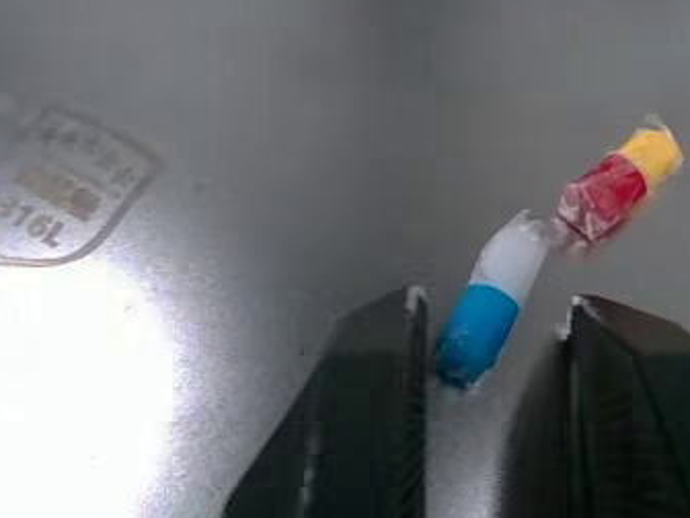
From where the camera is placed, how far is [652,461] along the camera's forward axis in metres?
0.07

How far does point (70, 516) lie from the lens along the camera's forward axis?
95 mm

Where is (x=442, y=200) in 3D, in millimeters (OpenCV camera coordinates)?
(14, -8, 113)

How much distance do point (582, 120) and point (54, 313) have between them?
7.9cm

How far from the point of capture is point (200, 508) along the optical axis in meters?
0.10

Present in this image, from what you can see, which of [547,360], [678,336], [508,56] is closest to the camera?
[678,336]

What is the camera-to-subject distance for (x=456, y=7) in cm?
12.8

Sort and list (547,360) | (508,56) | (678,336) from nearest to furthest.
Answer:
(678,336) < (547,360) < (508,56)

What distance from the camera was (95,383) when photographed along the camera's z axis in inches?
4.03

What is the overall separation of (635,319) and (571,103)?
0.04 metres

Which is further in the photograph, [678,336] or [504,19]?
[504,19]

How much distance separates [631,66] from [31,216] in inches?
3.60

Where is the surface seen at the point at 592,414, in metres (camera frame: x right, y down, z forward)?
(0.029, 0.018, 0.090)

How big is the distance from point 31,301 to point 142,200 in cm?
1.9

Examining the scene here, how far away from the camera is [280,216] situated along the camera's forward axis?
0.11 meters

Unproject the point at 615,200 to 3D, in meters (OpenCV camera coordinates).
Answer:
(0.037, -0.008, 0.108)

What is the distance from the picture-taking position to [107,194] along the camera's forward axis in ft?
0.37

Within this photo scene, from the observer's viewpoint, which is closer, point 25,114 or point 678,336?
point 678,336

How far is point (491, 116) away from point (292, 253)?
0.121 feet

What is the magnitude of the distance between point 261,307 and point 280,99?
33mm

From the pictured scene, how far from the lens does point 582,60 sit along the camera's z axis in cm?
12.4

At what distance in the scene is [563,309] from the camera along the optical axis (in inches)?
4.17

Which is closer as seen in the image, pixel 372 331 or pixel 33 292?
pixel 372 331
